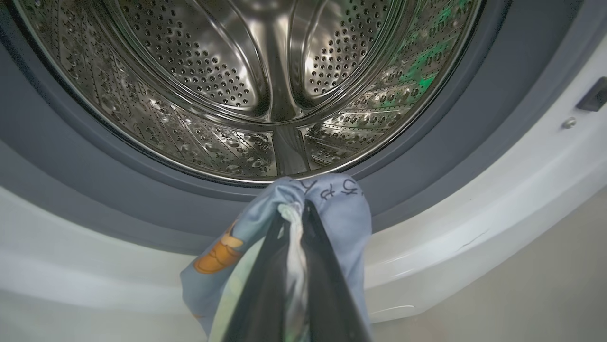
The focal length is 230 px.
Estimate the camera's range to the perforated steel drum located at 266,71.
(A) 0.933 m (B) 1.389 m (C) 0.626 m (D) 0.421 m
D
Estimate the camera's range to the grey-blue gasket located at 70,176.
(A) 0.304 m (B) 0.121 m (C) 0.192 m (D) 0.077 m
B
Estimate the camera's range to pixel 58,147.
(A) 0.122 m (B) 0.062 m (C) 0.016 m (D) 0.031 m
A
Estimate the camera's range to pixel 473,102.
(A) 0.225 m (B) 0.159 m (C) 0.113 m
B
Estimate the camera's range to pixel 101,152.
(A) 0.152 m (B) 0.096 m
A
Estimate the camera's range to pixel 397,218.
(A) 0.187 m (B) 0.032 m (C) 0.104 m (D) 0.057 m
A
